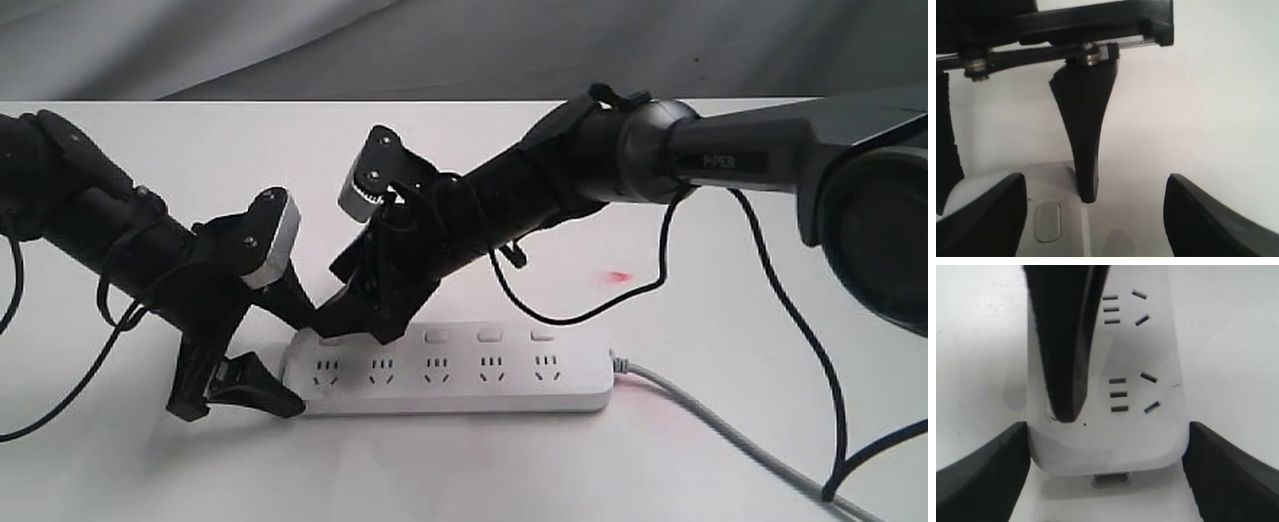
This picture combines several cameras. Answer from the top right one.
Question: What offset, measured in the gripper's frame, separates the fingertips from the end switch at (x=1048, y=222)?
a) 2.2 centimeters left / 1.6 centimeters down / 1.2 centimeters forward
b) 2.2 centimeters right / 1.6 centimeters down / 1.2 centimeters forward
Answer: a

